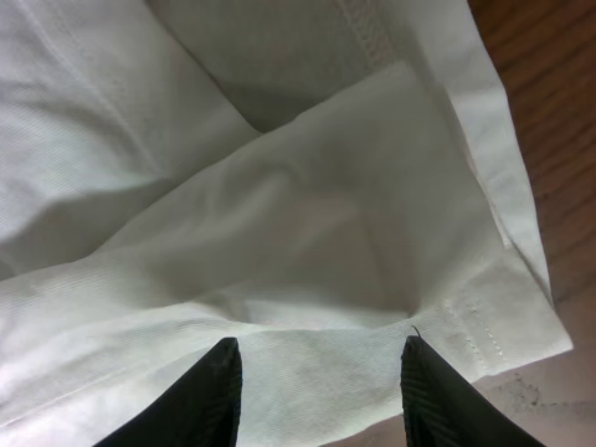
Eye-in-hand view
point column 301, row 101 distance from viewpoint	10 cm.
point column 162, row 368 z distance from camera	13 cm.
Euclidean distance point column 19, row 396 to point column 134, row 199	8 cm.
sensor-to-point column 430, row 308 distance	11 cm.
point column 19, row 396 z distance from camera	13 cm.
